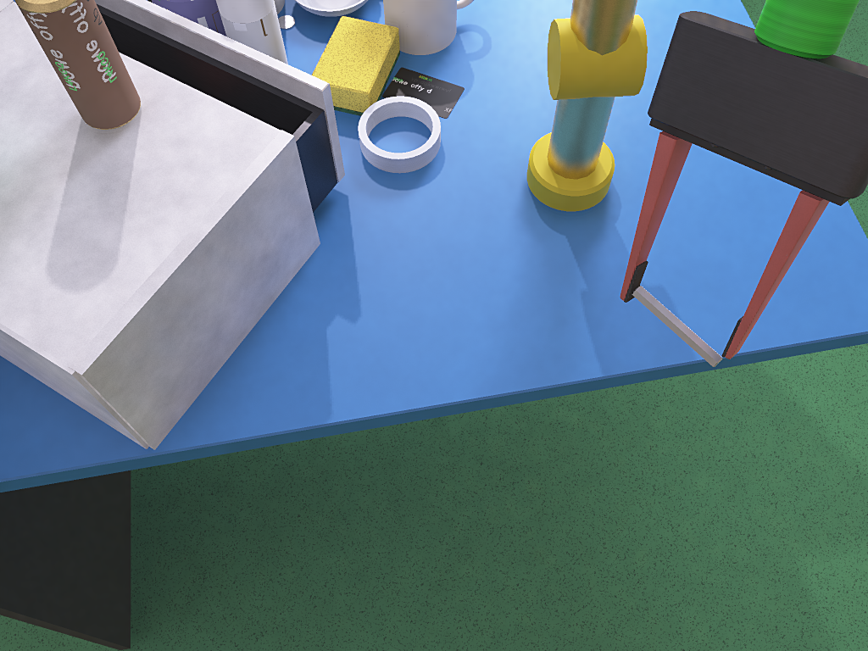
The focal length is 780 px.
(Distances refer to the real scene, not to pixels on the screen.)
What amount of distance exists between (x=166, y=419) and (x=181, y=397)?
2.3 cm

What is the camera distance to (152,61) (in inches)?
33.64

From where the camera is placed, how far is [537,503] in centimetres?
166.3

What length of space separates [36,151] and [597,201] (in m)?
0.551

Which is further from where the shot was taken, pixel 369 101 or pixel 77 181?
pixel 369 101

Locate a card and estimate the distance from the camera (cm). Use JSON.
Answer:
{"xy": [425, 91], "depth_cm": 94.3}

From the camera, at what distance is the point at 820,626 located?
1542mm

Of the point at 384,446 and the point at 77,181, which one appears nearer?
the point at 77,181

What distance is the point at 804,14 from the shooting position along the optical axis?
0.401 metres

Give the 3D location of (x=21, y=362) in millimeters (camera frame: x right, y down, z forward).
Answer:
(-378, 34, 720)

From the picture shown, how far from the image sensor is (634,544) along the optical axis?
5.317 feet

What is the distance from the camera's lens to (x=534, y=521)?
1645 millimetres

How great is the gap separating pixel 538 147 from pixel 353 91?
220 millimetres

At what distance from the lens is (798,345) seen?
0.781 m

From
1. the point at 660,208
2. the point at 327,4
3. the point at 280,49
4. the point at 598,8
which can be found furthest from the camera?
the point at 327,4

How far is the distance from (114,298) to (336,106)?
411 millimetres

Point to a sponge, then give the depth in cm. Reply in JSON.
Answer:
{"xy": [358, 63], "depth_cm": 91.1}

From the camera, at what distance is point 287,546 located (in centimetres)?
162.5

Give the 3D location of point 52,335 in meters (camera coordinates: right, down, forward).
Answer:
(-0.292, 0.007, 0.602)
